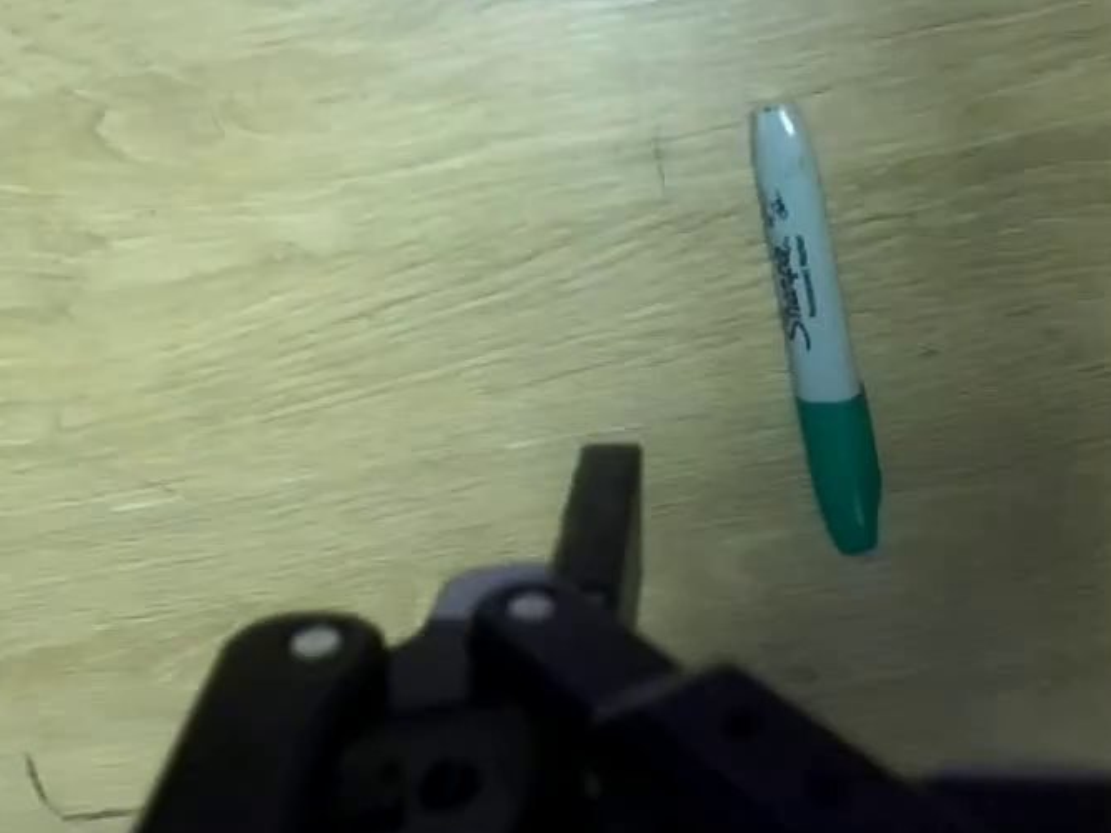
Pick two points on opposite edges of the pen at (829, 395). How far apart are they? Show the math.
Actual size ≈ 14.3 cm
Opposite edges: (767, 105), (863, 553)
Apparent size = √((863 − 767)² + (553 − 105)²) = 458 px
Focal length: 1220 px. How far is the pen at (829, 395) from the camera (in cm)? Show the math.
Distance from the camera = focal length × actual size ÷ apparent size = 1220 × 14.3 ÷ 458 = 38.1 cm
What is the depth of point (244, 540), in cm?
38.4
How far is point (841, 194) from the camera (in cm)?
35.8
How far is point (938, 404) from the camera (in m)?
0.38
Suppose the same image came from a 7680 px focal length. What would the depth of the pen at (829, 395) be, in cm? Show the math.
Distance from the camera = focal length × actual size ÷ apparent size = 7680 × 14.3 ÷ 458 = 239.8 cm
